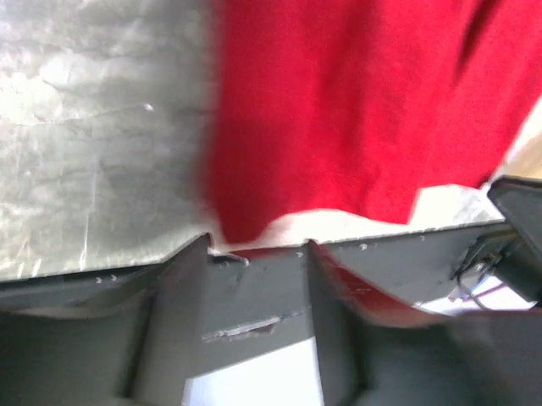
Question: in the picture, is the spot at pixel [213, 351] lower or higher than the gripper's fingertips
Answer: lower

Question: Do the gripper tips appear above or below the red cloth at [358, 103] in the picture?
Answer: below

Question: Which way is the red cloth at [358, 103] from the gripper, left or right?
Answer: right

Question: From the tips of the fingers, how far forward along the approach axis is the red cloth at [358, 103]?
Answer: 5.4 cm

